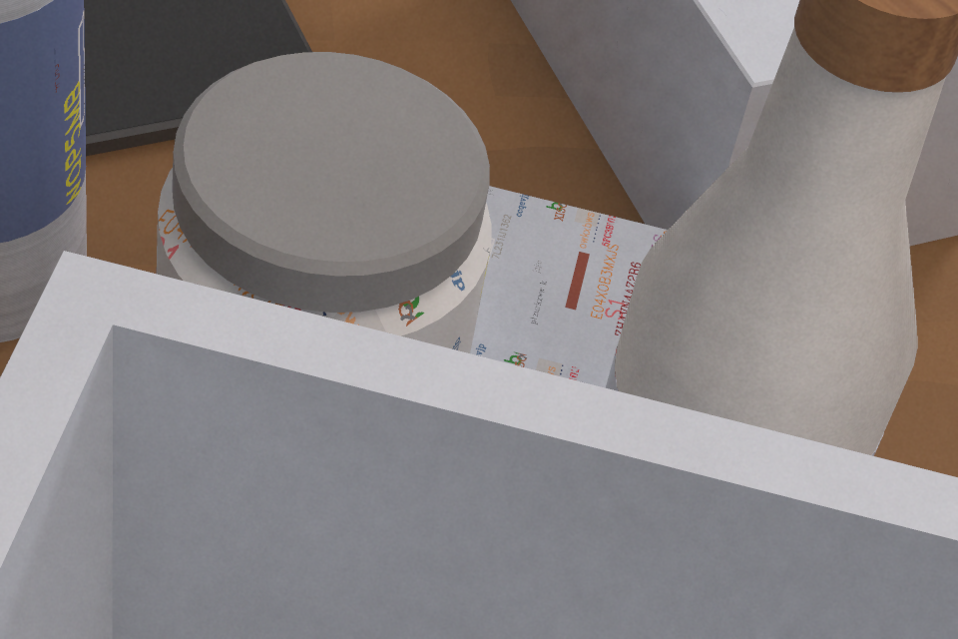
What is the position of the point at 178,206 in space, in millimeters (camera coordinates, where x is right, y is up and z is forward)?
(-62, 23, 432)

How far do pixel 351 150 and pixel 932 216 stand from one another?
26.6cm

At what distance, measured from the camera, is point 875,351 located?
41.4 centimetres

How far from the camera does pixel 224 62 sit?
0.66 m

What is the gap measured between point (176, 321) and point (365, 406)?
3.0cm

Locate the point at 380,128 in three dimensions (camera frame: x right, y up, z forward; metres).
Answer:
(-0.021, 0.040, 0.442)

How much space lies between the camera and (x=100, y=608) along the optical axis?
347 mm

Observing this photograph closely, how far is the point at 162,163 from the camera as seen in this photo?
24.97 inches

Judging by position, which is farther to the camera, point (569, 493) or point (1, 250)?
point (1, 250)

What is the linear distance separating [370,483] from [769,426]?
12.4cm

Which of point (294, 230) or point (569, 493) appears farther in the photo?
point (294, 230)

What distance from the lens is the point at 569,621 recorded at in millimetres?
332

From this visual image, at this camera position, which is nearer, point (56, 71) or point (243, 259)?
point (243, 259)

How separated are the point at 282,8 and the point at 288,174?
25.7 cm

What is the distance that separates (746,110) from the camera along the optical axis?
56.9 centimetres

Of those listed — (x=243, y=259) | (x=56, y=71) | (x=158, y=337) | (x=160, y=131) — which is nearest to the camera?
(x=158, y=337)

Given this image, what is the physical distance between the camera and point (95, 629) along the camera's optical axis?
0.35m

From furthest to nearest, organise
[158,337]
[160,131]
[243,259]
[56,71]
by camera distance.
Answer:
[160,131] → [56,71] → [243,259] → [158,337]

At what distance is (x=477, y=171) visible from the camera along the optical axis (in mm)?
438

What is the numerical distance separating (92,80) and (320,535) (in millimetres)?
344

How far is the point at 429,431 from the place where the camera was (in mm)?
305

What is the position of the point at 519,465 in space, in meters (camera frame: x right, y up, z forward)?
(0.006, -0.021, 0.306)

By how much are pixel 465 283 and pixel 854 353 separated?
0.275 feet
